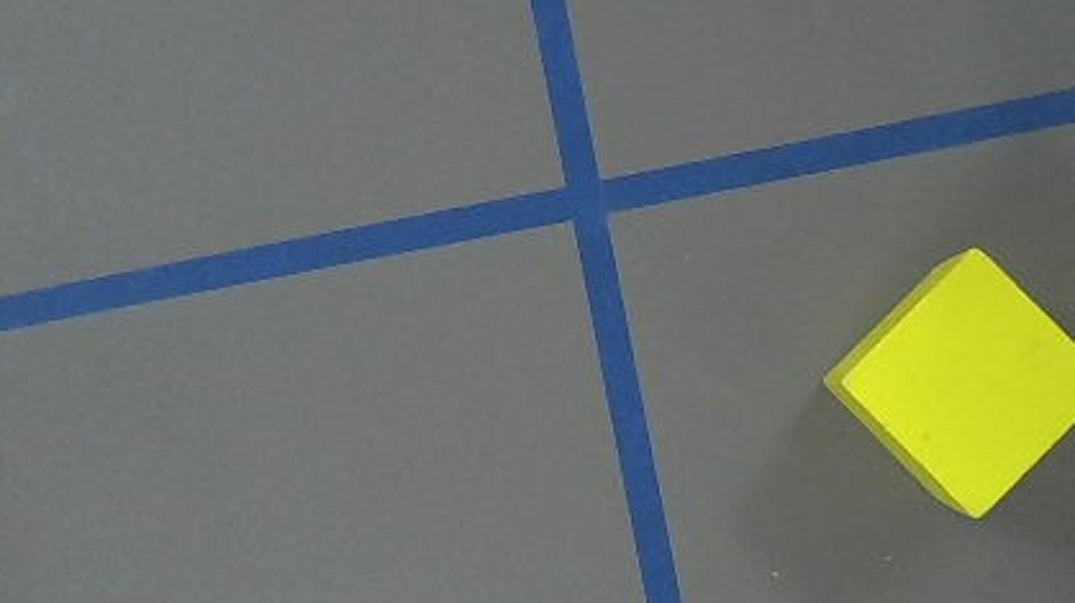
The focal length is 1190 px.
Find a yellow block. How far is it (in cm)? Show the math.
Position in the image: (965, 381)
Endpoints: (894, 309), (1041, 456)
Span in pixels = sqrt((1041 - 894)^2 + (456 - 309)^2) = 208 px
Actual span ≈ 5.2 cm
Distance = focal length * actual span / span in pixels = 1190 * 5.2 / 208 = 29.8 cm
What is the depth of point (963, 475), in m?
0.298
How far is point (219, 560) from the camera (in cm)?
34.5
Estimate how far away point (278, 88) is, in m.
0.345
